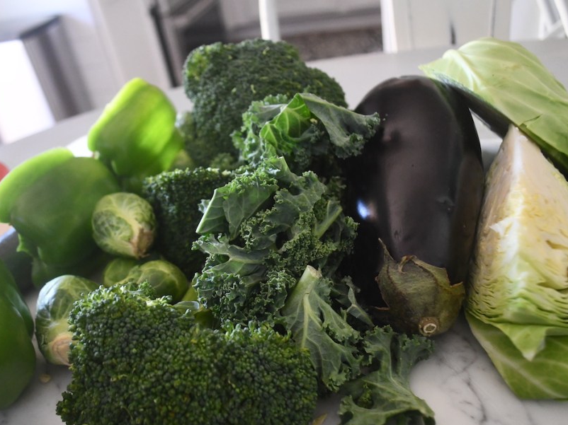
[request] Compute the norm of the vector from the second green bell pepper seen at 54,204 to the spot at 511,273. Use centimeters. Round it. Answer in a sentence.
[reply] The second green bell pepper seen at 54,204 and the spot at 511,273 are 28 cm apart.
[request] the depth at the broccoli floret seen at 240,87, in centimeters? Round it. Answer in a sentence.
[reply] The depth of the broccoli floret seen at 240,87 is 49 cm.
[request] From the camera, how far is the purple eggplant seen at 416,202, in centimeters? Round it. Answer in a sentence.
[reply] The depth of the purple eggplant seen at 416,202 is 37 cm.
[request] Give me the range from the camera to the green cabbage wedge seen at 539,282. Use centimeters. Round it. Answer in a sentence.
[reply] From where the picture was taken, the green cabbage wedge seen at 539,282 is about 34 cm away.
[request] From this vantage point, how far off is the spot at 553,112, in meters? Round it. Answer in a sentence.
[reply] The camera is separated from the spot at 553,112 by 0.41 m.
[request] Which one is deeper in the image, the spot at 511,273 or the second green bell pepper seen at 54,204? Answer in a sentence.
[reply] From the camera's viewpoint, the farther of the second green bell pepper seen at 54,204 and the spot at 511,273 is the second green bell pepper seen at 54,204.
